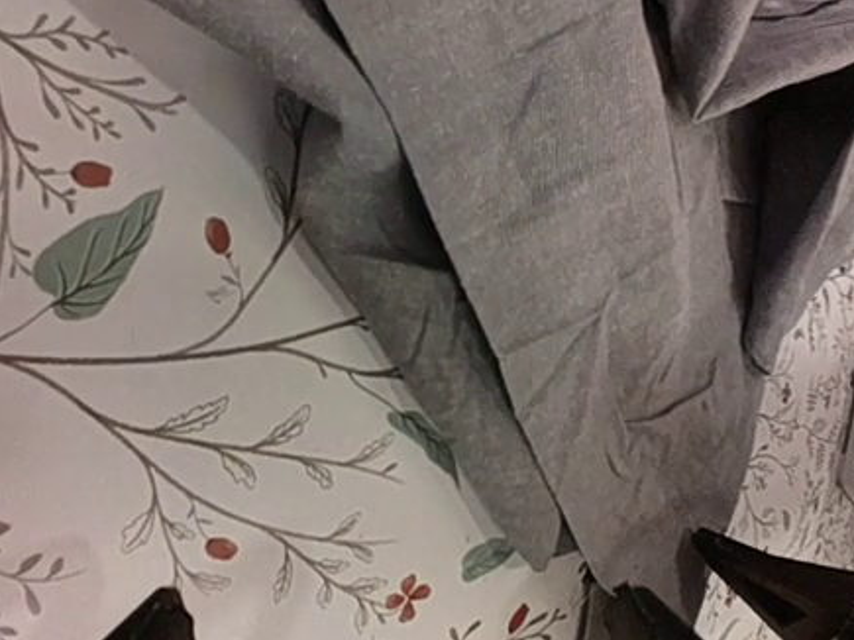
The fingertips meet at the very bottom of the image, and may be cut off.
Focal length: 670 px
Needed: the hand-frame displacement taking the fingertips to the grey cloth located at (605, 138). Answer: Go 5.4 cm to the right, 5.0 cm up and 10.8 cm forward.
